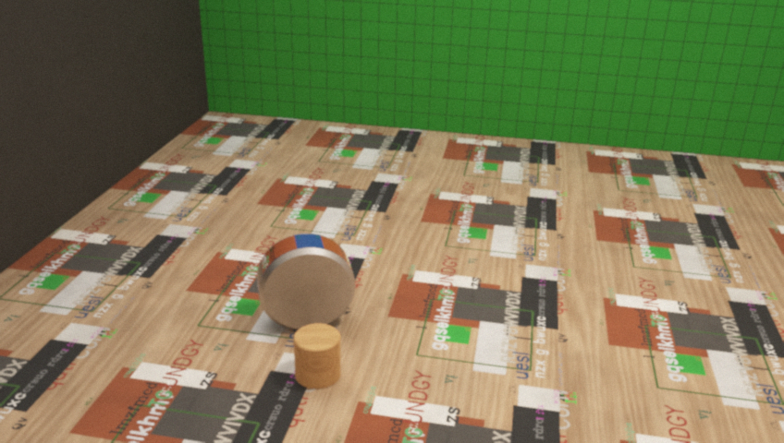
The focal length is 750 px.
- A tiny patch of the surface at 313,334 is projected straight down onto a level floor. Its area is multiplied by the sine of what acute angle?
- 90°
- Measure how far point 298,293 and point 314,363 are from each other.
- 8.1 centimetres
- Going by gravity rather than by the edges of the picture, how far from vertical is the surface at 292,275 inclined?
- 0°
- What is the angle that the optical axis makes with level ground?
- 27°
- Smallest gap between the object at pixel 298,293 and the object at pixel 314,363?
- 4.2 centimetres
